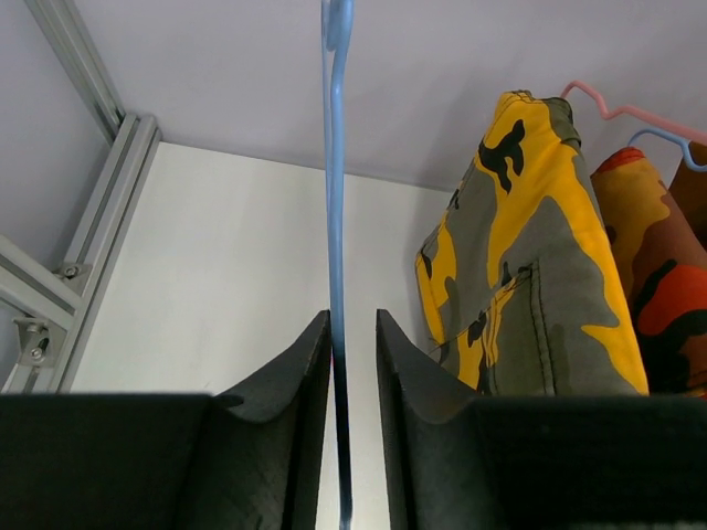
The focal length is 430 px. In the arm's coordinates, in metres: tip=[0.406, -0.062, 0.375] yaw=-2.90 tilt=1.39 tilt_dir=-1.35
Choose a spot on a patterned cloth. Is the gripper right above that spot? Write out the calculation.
Patterned cloth: pixel (524, 300)
Where the gripper would land: (324, 446)
Offset right in the picture ≈ 0.125 m
Offset up in the picture ≈ 0.063 m
Picture right, in the arm's axes = (cos(yaw), sin(yaw)) = (cos(-2.90), sin(-2.90)) = (-0.971, -0.239)
Picture up, in the arm's axes = (-sin(yaw), cos(yaw)) = (0.239, -0.971)
Move = offset right × picture right + offset up × picture up = 0.125 × (-0.971, -0.239) + 0.063 × (0.239, -0.971) = (-0.106, -0.091) m
Goal = tip + move = (0.406, -0.062) + (-0.106, -0.091) = (0.300, -0.153) m
Length of the move = √((-0.106)² + (-0.091)²) = 0.140 m
Lined up (within 0.02 m)? 0.140 ≥ 0.02, so no
